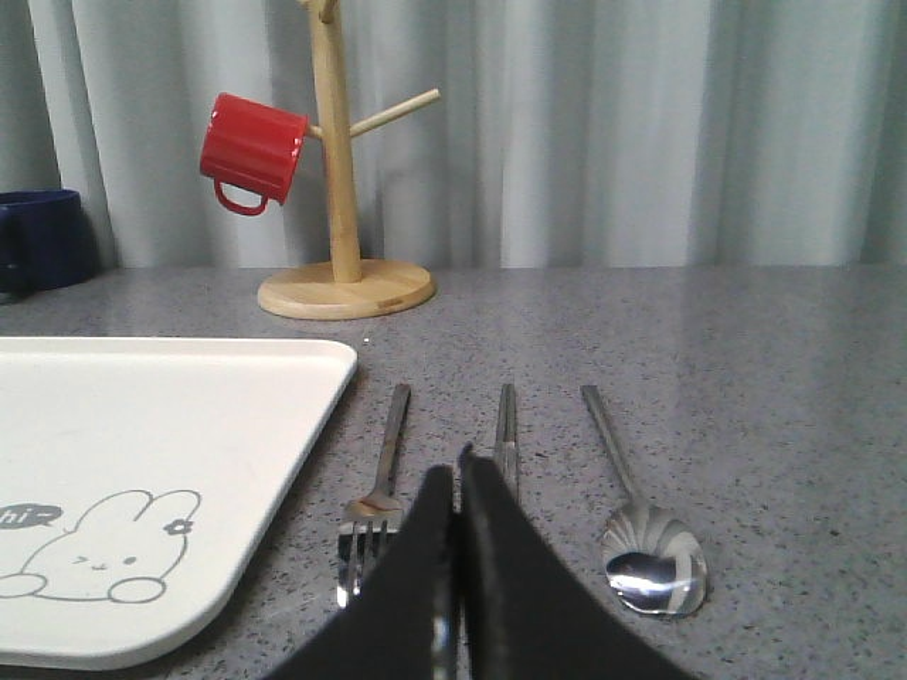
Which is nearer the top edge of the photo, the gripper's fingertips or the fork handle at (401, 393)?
the fork handle at (401, 393)
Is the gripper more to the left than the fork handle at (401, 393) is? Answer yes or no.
no
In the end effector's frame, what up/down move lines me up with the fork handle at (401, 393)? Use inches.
4.4 down
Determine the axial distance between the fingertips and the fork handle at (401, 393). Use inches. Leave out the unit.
10.7
